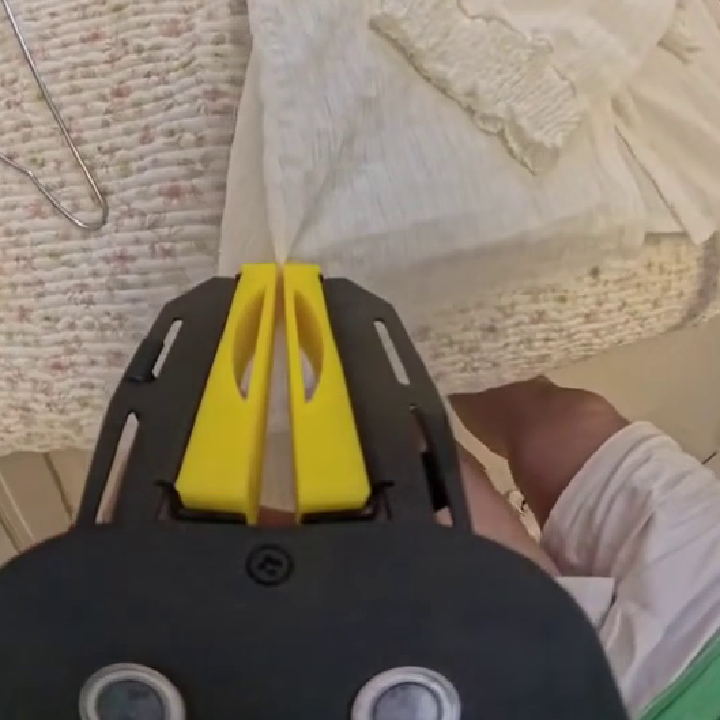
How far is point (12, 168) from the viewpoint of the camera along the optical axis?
6.81 inches

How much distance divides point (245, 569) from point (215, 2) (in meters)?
0.300

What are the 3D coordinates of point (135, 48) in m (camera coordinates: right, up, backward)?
(-0.145, 0.202, -0.166)

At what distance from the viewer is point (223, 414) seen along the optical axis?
7.6 cm

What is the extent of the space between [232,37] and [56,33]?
0.139m

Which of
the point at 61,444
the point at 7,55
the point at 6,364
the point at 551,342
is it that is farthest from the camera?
the point at 551,342

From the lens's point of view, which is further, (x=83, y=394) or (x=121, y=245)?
(x=83, y=394)

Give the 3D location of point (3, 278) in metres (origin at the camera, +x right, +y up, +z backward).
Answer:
(-0.261, 0.045, -0.199)

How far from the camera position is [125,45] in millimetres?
164

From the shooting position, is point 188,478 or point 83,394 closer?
point 188,478

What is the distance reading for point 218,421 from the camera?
7.4 centimetres

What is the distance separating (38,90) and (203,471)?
0.292m

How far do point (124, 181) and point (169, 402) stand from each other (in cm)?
21.4

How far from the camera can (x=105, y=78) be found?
171 mm

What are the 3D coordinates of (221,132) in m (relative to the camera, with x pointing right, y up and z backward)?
(-0.083, 0.138, -0.196)

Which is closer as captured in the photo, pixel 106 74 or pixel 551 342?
pixel 106 74

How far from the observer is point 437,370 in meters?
0.330

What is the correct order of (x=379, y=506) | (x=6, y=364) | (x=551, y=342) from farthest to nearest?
(x=551, y=342) > (x=6, y=364) > (x=379, y=506)

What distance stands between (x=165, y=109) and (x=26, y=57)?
0.421ft

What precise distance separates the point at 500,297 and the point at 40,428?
405mm

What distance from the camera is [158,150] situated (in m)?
0.195

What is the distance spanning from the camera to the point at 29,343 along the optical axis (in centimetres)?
22.3

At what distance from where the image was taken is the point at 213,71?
0.182 meters
